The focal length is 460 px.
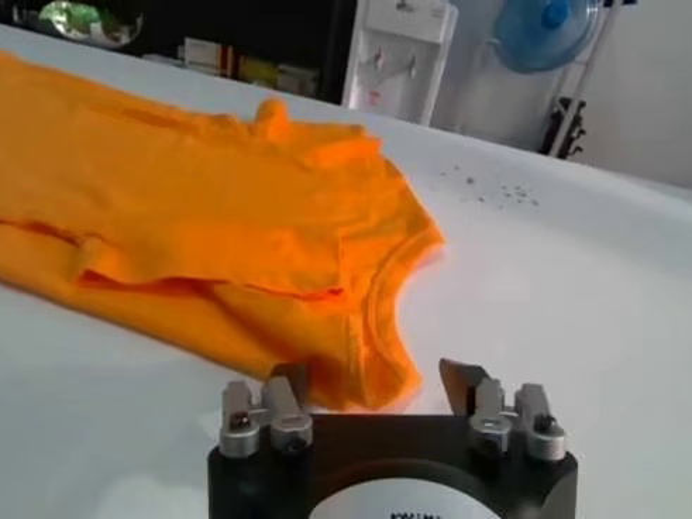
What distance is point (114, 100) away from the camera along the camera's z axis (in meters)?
0.49

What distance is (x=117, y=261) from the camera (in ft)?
0.92

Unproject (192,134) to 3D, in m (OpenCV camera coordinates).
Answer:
(-0.153, -0.124, 0.463)

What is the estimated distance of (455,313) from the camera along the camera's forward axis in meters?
0.30

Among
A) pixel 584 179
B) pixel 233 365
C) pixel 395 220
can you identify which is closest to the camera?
pixel 233 365

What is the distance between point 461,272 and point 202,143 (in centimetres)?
27.6

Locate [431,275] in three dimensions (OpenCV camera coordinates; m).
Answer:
(0.062, 0.012, 0.333)

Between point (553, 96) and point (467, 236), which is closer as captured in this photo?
point (467, 236)

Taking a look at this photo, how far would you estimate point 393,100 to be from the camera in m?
1.53

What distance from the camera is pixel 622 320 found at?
0.33 m

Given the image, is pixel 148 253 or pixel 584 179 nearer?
pixel 148 253

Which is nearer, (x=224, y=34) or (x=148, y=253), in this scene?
(x=148, y=253)

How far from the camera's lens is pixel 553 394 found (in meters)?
0.26

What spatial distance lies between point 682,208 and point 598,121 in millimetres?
1448

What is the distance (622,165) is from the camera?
6.051ft

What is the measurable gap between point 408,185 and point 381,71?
116.1cm

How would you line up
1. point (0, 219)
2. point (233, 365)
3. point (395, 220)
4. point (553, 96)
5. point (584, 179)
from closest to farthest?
1. point (233, 365)
2. point (0, 219)
3. point (395, 220)
4. point (584, 179)
5. point (553, 96)

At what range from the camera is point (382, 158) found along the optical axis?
1.586ft

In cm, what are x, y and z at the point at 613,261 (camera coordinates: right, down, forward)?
(23.4, 0.2, 39.7)

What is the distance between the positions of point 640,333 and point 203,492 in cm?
29.8

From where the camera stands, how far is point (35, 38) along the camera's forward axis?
64.6cm

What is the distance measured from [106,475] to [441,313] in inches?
7.96

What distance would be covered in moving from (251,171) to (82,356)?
23.4 centimetres
